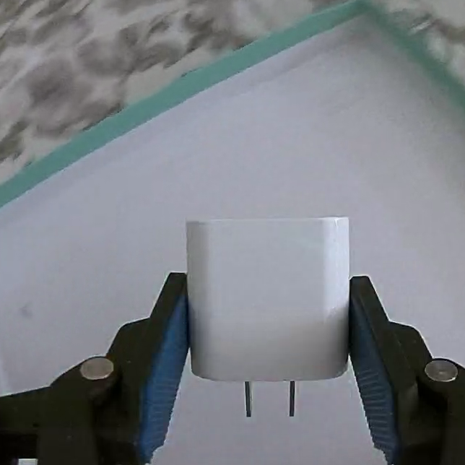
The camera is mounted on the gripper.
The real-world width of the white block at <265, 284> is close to 4 cm.
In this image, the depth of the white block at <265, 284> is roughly 10 cm.
